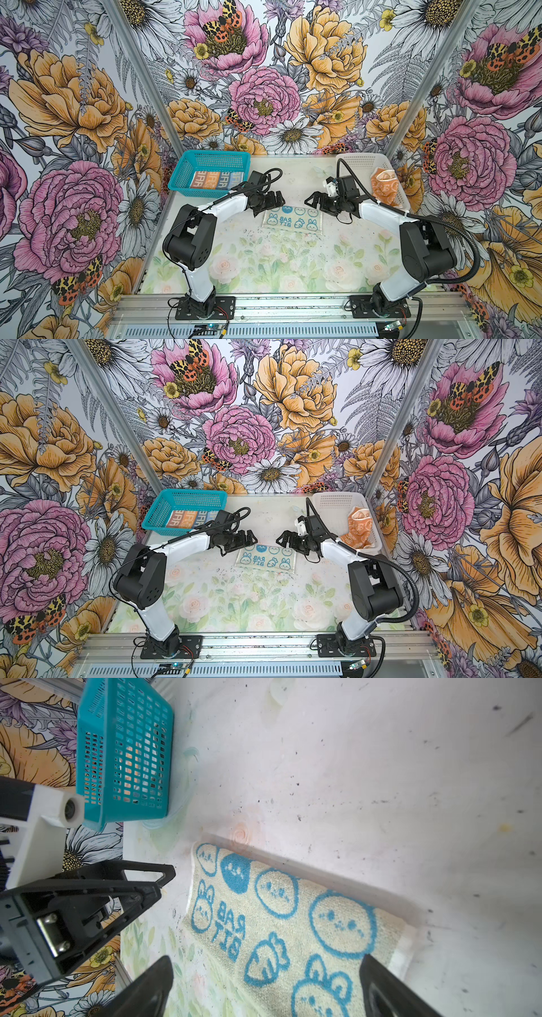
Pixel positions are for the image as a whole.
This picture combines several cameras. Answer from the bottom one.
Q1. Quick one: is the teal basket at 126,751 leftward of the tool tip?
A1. yes

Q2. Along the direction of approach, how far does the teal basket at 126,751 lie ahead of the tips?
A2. About 26.9 cm.

